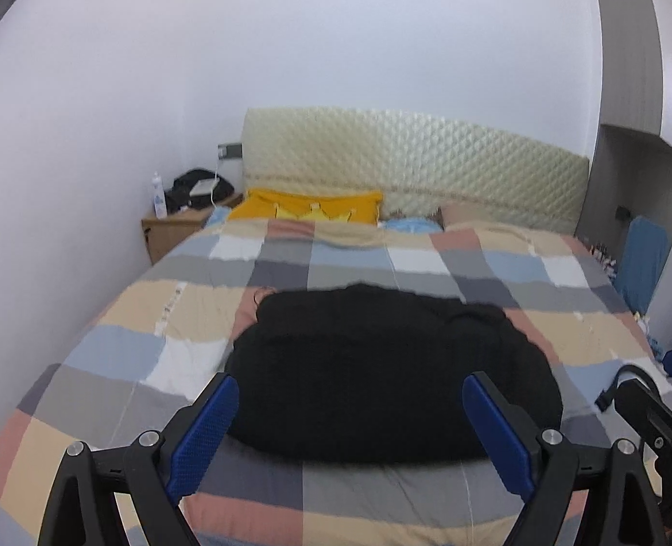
**Question:** Locate a black garment and estimate the distance from the camera (feet). Not visible? Then just say "none".
**Answer:** [385, 370], 1.3 ft

**Question:** i need the depth for the wooden nightstand
Reply in plain English. Not visible? Then just say "none".
**Answer:** About 4.2 ft from the camera.

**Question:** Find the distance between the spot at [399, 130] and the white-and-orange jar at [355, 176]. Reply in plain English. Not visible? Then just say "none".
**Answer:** none

**Question:** How far are the cream quilted headboard at [414, 161] and the spot at [472, 104] from each other? Reply in plain English. Not visible? Then just say "none".
**Answer:** Best guess: 1.4 ft.

**Question:** Can the camera see the checked bedspread right now?
**Answer:** yep

**Question:** how far between the spot at [152, 151] and the spot at [292, 77]
Reply in plain English.
**Answer:** Straight line: 2.7 ft.

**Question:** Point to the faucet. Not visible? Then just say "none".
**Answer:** none

